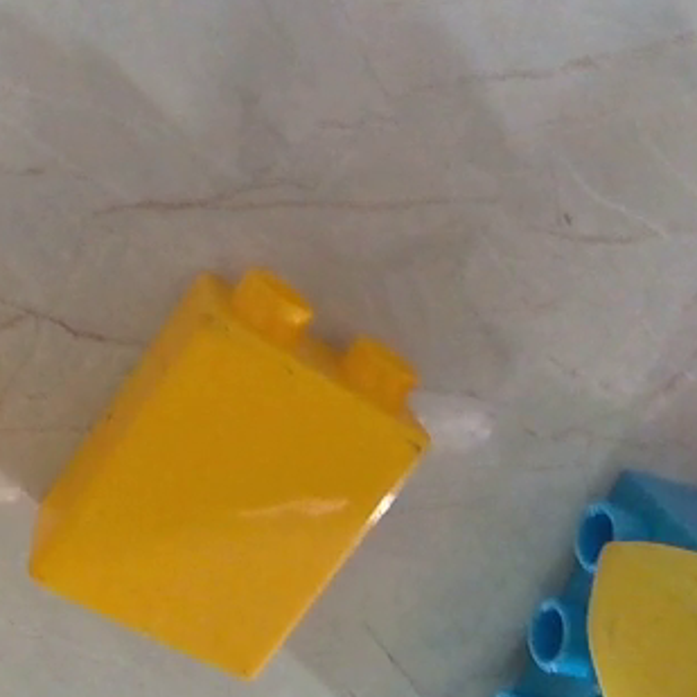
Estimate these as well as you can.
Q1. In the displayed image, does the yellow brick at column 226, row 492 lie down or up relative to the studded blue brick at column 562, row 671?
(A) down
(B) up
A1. (B) up

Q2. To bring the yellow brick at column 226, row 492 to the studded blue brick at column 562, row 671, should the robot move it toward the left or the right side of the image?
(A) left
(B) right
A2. (B) right

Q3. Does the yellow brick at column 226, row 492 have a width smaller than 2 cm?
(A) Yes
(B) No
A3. (B) No

